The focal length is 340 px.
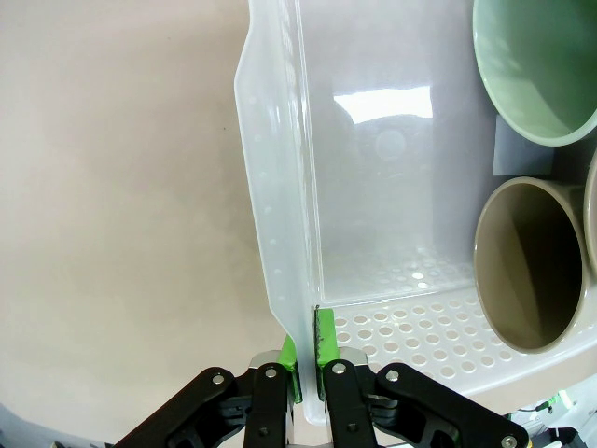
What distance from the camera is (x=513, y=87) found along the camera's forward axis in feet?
0.45

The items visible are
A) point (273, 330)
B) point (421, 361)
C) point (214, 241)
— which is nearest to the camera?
point (421, 361)

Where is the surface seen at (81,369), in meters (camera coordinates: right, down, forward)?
(-0.188, 0.122, 0.232)

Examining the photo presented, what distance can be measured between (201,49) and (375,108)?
0.09 m

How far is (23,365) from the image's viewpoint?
0.773ft

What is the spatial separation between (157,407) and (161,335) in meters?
0.10

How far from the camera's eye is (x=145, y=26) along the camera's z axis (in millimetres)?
130

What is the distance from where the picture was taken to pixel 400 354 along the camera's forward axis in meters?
0.17

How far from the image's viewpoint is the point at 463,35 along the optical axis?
0.445 ft

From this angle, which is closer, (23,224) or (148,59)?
(148,59)

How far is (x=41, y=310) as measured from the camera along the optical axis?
20.4 centimetres

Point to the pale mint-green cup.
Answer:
[536, 70]

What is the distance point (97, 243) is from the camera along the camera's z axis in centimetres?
18.0

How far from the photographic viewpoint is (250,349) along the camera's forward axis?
22.0 cm

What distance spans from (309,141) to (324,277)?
0.08m

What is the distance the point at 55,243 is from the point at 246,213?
132 mm

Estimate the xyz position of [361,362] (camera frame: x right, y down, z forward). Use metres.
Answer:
(0.021, 0.045, 0.107)

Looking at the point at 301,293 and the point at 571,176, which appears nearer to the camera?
the point at 301,293
